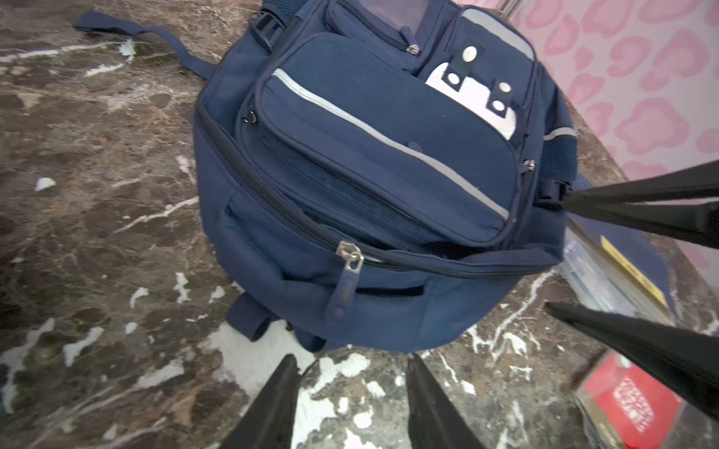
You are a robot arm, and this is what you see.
Question: In photo terms, if a rope tied to the red packet at (630,400) is pulled leftwards, does the red packet at (630,400) move away from the centre or toward the centre? Return JSON.
Answer: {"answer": "toward the centre"}

Question: If the red packet at (630,400) and the zip slider swapped places, would the red packet at (630,400) look smaller to the camera afterward? Return JSON.
Answer: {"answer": "no"}

Question: Someone ordered these by distance from the lens, farthest first: the zip slider, then the red packet at (630,400). Is that correct or wrong? Return JSON.
Answer: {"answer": "wrong"}

Question: To push the red packet at (630,400) off the farther of the photo's left and right edges, which side of it do I poke, right or left? Return JSON.
Answer: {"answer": "right"}

